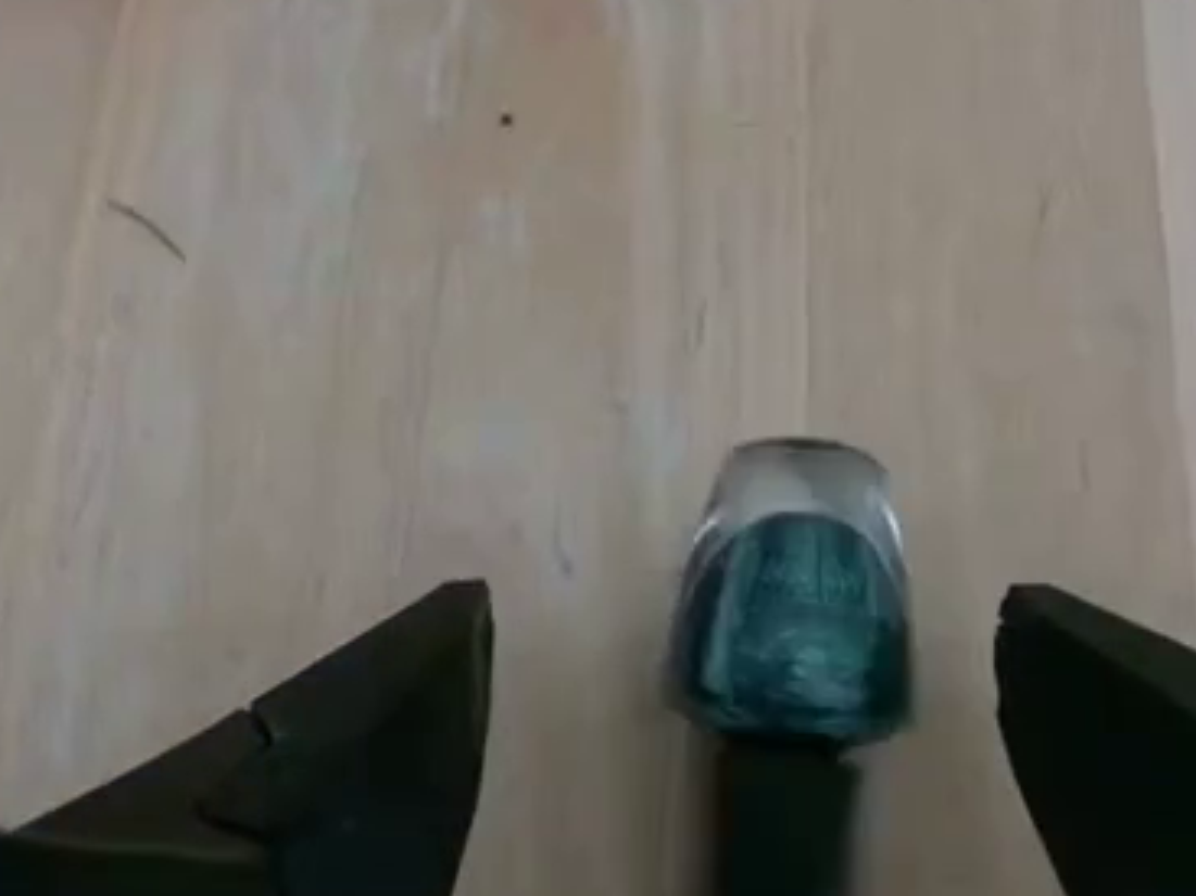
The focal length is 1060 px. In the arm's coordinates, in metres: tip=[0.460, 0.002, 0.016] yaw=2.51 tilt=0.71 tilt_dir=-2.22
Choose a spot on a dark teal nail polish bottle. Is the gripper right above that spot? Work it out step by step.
Dark teal nail polish bottle: pixel (793, 623)
Where the gripper would land: (736, 613)
Offset right in the image: about 0.005 m
Offset up in the image: about -0.003 m
Image right, in the arm's axes = (cos(yaw), sin(yaw)) = (cos(2.51), sin(2.51)) = (-0.807, 0.590)
Image up, in the arm's axes = (-sin(yaw), cos(yaw)) = (-0.590, -0.807)
Move = offset right * image right + offset up * image up = 0.005 * (-0.807, 0.590) + (-0.003) * (-0.590, -0.807) = (-0.002, 0.005) m
New position = tip + move = (0.460, 0.002) + (-0.002, 0.005) = (0.458, 0.007) m
Length of the move = sqrt((-0.002)^2 + 0.005^2) = 0.005 m
Lined up (within 0.02 m)? 0.005 < 0.02, so yes
